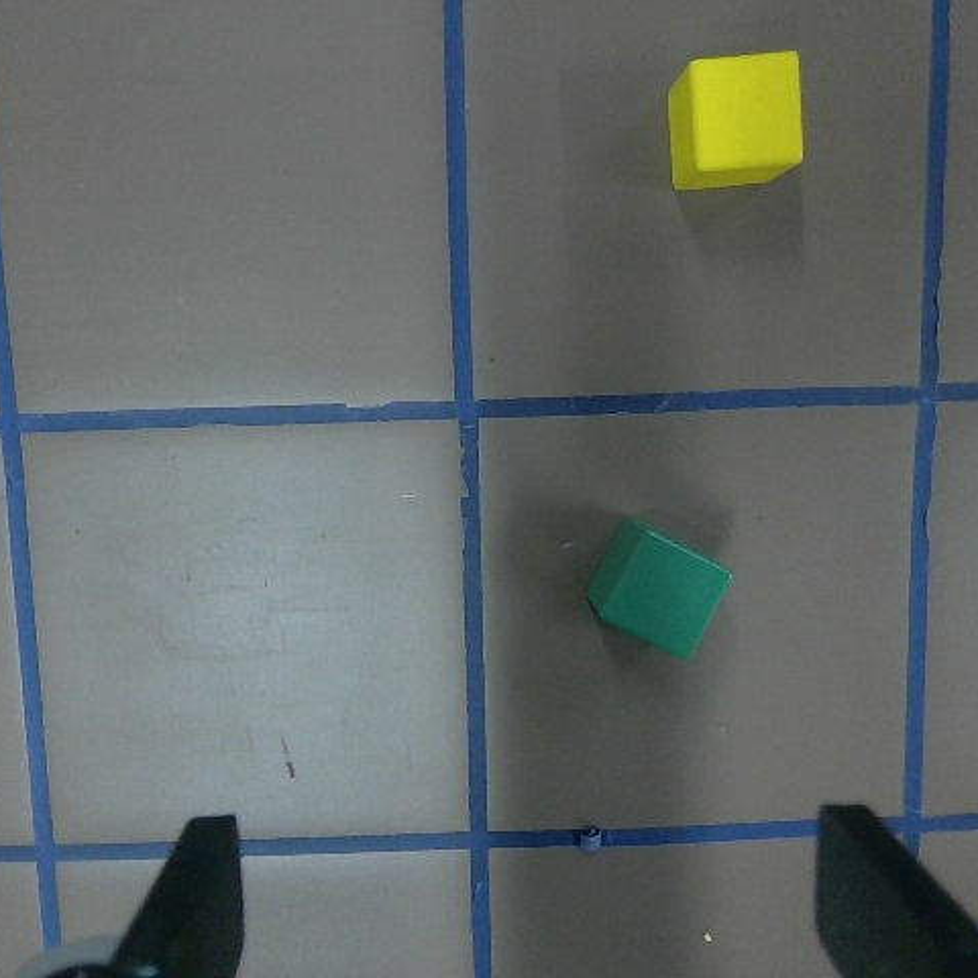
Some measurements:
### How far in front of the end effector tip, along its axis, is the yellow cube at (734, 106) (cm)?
Approx. 29.4cm.

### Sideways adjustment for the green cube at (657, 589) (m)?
I'd say 0.086m right.

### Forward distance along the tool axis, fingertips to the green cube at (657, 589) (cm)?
I'd say 29.3cm.

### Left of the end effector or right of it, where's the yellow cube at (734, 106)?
I'd say right.

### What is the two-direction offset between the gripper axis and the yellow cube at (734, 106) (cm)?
It's 11.5cm right and 20.1cm up.

